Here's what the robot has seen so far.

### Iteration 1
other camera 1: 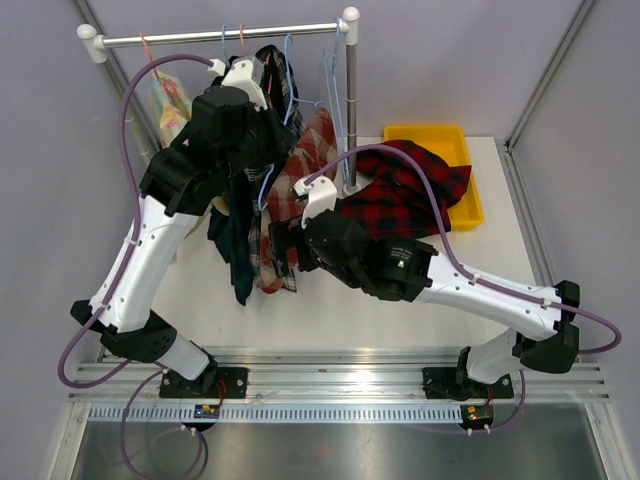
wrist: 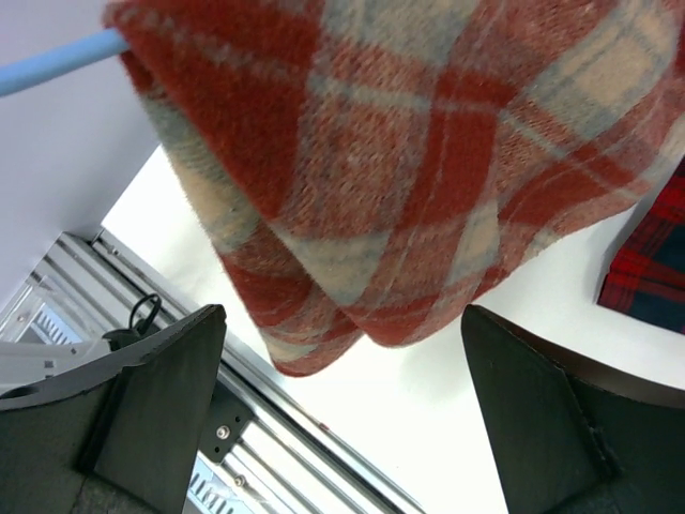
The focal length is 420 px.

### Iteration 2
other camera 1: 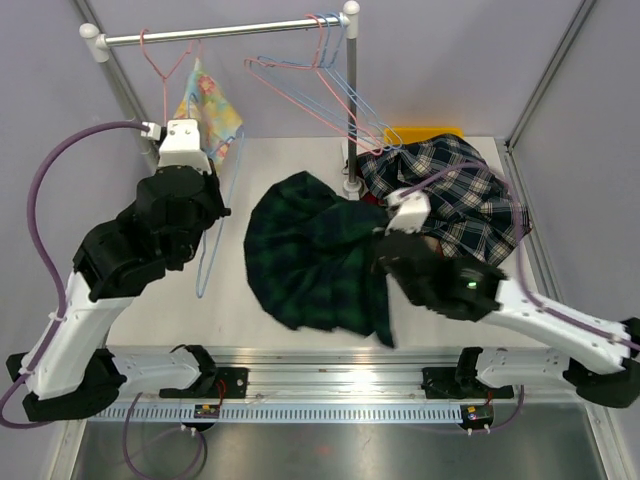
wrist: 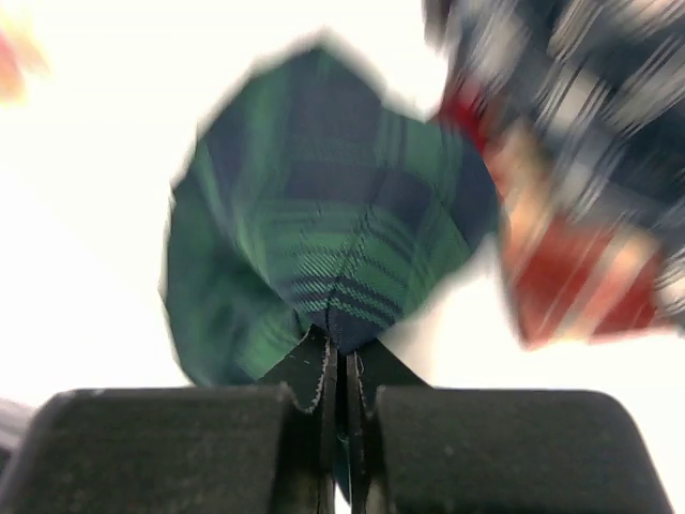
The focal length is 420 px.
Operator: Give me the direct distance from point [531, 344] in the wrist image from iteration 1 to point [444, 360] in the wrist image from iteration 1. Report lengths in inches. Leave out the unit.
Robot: 13.7
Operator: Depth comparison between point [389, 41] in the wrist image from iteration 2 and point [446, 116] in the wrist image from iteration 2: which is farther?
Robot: point [389, 41] in the wrist image from iteration 2
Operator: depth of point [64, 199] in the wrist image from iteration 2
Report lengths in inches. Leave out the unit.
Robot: 22.4
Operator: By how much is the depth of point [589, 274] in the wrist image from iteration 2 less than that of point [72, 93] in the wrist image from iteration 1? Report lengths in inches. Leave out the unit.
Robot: 6.5
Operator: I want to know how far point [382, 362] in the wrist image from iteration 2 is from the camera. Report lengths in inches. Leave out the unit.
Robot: 3.7
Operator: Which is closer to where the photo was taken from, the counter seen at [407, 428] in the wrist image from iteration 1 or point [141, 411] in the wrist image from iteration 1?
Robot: point [141, 411] in the wrist image from iteration 1
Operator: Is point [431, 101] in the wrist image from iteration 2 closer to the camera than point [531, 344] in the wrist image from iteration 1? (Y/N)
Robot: N
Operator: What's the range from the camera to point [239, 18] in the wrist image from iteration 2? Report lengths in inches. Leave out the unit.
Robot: 24.1
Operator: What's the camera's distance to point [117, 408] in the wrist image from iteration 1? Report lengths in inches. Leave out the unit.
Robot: 3.2
